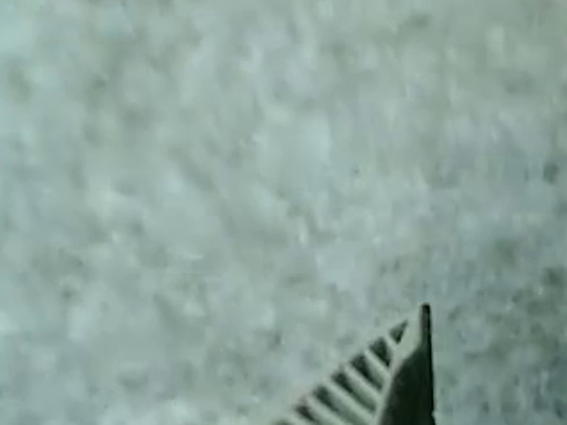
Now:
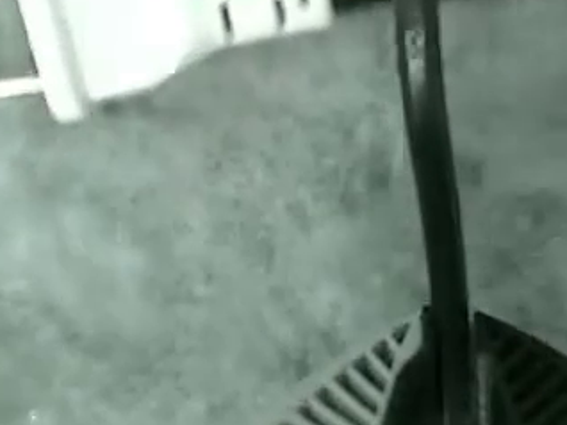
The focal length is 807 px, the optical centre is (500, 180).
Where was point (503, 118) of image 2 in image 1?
out of view
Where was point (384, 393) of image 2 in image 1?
on the gripper
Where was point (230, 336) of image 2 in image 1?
out of view
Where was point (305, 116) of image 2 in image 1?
out of view
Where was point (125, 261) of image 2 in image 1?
out of view
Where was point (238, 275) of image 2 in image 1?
out of view
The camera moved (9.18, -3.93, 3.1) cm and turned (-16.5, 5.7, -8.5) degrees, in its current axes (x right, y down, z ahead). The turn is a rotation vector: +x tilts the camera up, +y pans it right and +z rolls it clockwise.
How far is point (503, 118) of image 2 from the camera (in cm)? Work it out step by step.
Same point in image 1: out of view, so can't triangulate
Depth: about 10.4 cm
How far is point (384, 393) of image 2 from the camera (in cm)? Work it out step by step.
Same point in image 1: it moves with the camera, so can't triangulate
Depth: about 9.8 cm
